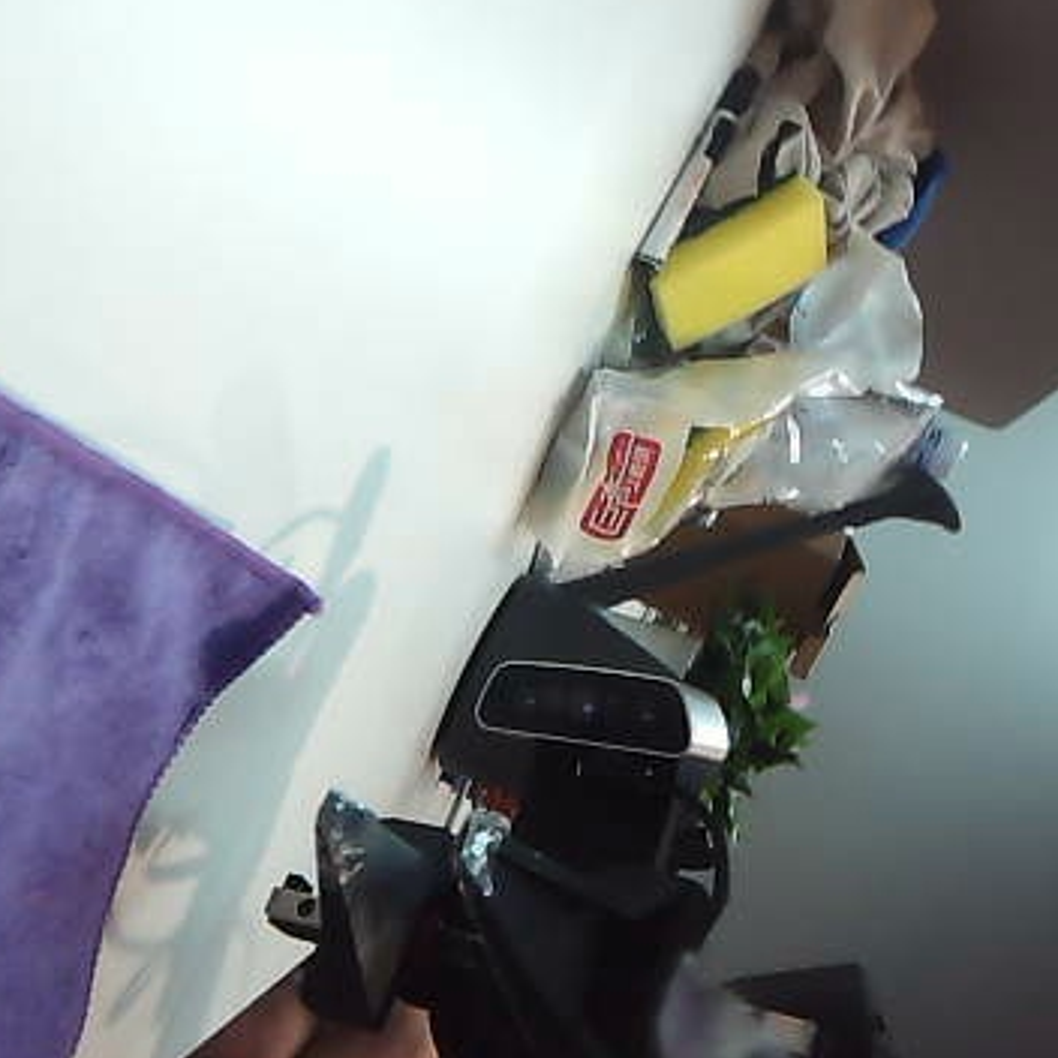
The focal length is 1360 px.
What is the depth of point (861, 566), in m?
1.573
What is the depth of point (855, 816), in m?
4.230
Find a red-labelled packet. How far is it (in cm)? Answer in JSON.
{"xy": [629, 479], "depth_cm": 77.9}
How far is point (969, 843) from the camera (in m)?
4.163
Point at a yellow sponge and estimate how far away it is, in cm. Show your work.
Position in the image: (740, 259)
Opposite edges: (656, 315), (824, 215)
Apparent size = sqrt((824 - 656)**2 + (315 - 215)**2) = 196 px
Actual size ~ 10.9 cm
Depth = focal length * actual size / apparent size = 1360 * 10.9 / 196 = 75.6 cm
